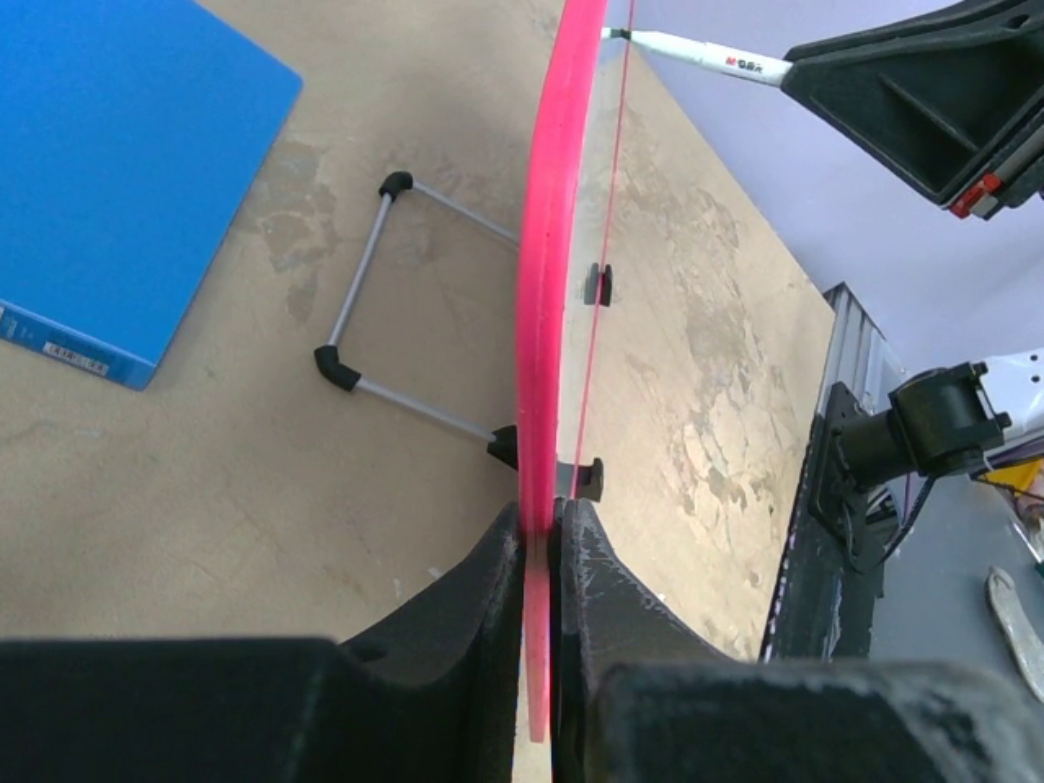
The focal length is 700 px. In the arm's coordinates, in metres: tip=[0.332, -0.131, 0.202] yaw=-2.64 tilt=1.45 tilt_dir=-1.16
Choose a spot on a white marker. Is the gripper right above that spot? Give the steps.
White marker: at (715, 57)
Where the gripper would land: (254, 670)
Error right in the picture ≈ 0.056 m
Error up in the picture ≈ 0.208 m
Picture right, in the arm's axes = (cos(yaw), sin(yaw)) = (cos(-2.64), sin(-2.64)) = (-0.877, -0.481)
Picture up, in the arm's axes = (-sin(yaw), cos(yaw)) = (0.481, -0.877)
Move = error right × picture right + error up × picture up = 0.056 × (-0.877, -0.481) + 0.208 × (0.481, -0.877) = (0.051, -0.209) m
Goal = tip + move = (0.332, -0.131) + (0.051, -0.209) = (0.383, -0.340) m
Distance to move = √(0.051² + (-0.209)²) = 0.215 m
Lined up (within 0.02 m)? 0.215 ≥ 0.02, so no
